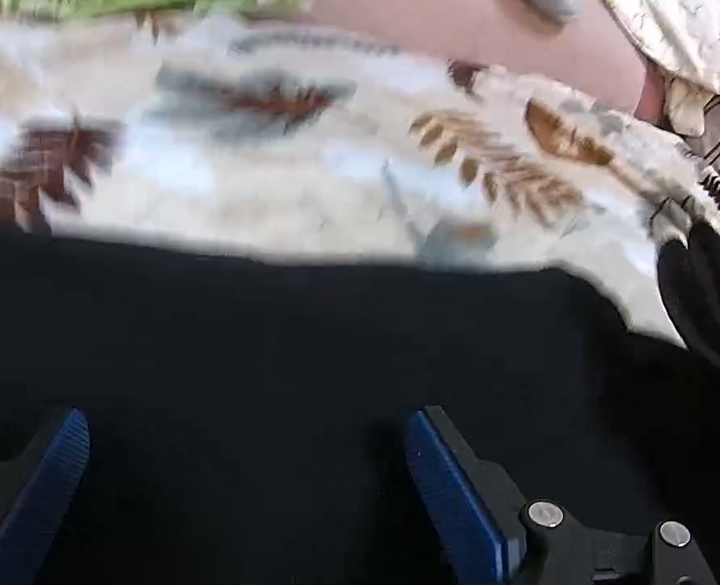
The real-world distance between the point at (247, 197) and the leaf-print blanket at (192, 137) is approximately 2.4 inches.
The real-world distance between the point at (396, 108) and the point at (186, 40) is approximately 7.2 inches.
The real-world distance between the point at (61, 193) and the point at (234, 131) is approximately 4.4 inches.
